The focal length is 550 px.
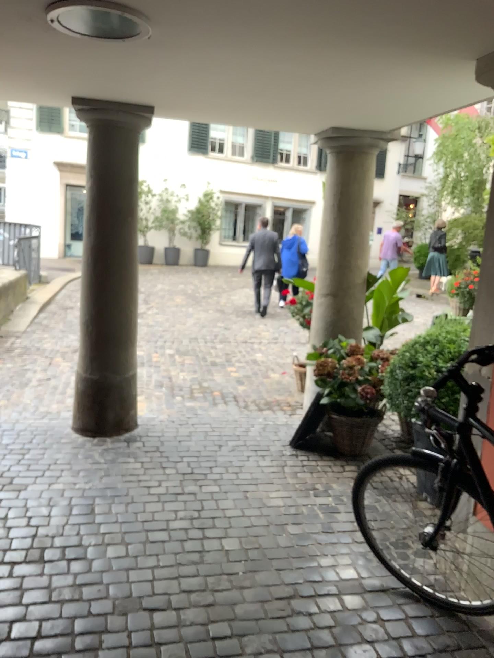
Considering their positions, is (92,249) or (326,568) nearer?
(326,568)

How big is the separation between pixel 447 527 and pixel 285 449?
162 cm

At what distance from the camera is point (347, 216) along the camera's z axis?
12.8 feet

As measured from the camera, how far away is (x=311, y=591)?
223cm

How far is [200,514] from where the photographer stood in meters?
2.76

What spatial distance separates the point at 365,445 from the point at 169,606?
6.60ft

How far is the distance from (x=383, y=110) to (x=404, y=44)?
3.68ft

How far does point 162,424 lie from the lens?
4.04 m

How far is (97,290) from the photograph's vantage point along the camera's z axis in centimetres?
366

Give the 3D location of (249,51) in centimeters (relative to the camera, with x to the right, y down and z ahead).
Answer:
(1, -111, 226)

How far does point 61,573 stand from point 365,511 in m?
1.46

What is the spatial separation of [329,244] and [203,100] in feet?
4.42

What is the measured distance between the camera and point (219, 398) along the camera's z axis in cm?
468

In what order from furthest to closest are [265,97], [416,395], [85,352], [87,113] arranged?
1. [85,352]
2. [87,113]
3. [265,97]
4. [416,395]

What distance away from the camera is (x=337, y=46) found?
2131 millimetres

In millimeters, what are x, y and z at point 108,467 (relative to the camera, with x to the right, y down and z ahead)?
(-811, 859, 3229)

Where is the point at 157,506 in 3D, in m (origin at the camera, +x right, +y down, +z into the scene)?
(-0.45, 0.94, 2.81)

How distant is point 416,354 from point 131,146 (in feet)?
7.32

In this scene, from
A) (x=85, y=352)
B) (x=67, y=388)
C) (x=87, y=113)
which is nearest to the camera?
(x=87, y=113)

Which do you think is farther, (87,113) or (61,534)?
(87,113)

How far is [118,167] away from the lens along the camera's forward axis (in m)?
3.57

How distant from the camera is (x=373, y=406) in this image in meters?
3.57

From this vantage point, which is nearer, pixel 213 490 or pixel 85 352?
pixel 213 490
